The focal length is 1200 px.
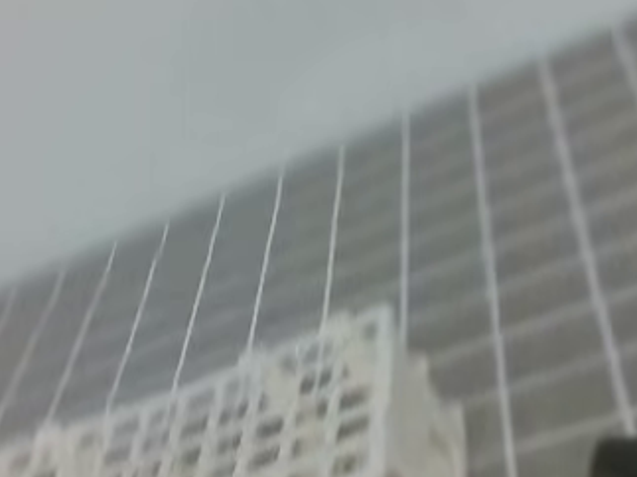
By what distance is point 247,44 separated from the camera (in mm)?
781

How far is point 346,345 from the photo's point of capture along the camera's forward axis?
466mm

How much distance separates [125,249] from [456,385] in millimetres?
384

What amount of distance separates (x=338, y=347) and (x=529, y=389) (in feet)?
0.276

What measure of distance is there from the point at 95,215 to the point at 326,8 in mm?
234

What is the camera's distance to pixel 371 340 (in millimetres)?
466

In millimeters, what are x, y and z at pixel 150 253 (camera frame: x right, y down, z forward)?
(-115, 10, 819)

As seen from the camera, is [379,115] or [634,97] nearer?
[634,97]

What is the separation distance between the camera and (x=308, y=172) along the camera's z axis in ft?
2.563

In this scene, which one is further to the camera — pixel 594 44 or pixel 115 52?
pixel 115 52

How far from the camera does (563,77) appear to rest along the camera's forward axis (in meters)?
0.702

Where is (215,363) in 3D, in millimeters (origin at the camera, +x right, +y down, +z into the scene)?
(-55, 68, 646)

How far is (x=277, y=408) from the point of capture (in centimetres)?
45.7

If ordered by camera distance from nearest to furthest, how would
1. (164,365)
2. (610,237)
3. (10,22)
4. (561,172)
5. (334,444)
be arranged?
(334,444) < (610,237) < (561,172) < (164,365) < (10,22)

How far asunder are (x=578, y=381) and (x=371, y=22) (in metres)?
0.343

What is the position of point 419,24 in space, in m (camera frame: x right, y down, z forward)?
(0.062, -0.132, 0.758)

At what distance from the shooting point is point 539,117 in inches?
26.67

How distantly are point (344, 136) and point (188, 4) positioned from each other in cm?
13.3

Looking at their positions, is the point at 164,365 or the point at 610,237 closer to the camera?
the point at 610,237

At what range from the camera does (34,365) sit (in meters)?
0.769

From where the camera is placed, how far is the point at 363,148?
76.5cm

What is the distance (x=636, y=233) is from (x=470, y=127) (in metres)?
0.186

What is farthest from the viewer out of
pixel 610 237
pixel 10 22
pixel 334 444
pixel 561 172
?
pixel 10 22
